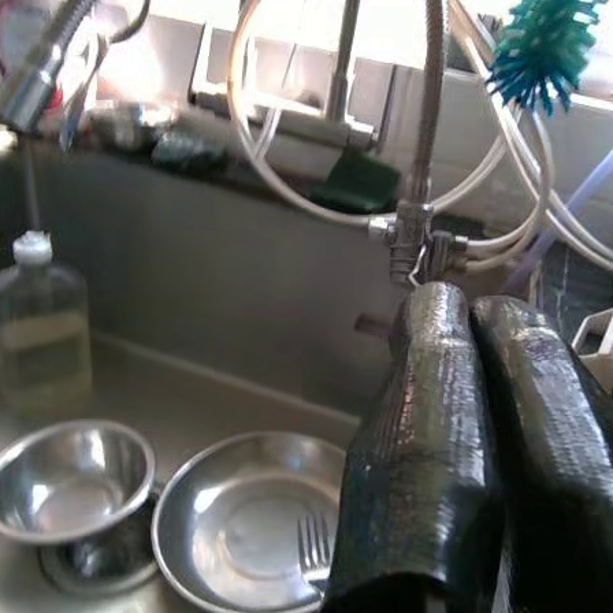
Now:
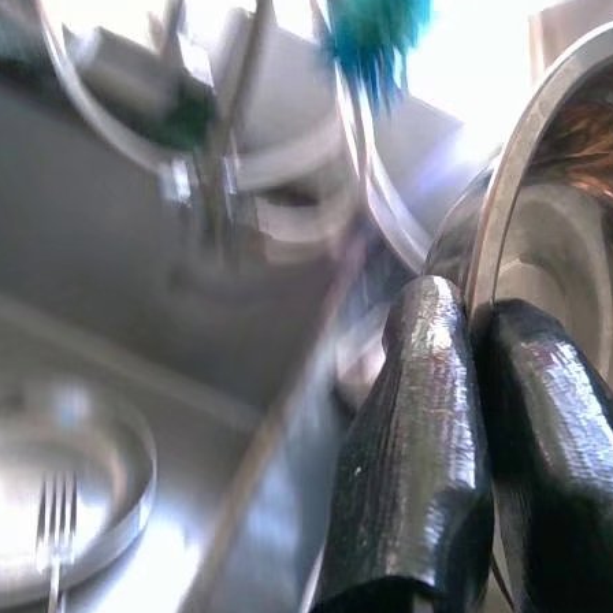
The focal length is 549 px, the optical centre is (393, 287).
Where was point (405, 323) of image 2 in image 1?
on the gripper
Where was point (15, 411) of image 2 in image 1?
[247, 462]
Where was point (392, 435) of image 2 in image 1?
on the gripper
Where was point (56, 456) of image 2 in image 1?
[289, 500]
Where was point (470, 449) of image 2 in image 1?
on the gripper
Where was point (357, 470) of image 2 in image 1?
on the gripper
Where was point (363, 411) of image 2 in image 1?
on the gripper
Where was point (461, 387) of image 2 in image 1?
on the gripper
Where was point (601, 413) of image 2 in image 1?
on the gripper
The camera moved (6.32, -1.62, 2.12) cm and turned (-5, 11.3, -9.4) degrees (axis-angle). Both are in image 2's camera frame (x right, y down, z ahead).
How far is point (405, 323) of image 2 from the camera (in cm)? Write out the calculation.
Same point in image 1: it moves with the camera, so can't triangulate
Depth by eye ~ 7.8 cm
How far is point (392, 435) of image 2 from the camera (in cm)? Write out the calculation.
Same point in image 1: it moves with the camera, so can't triangulate
Depth by eye ~ 5.8 cm
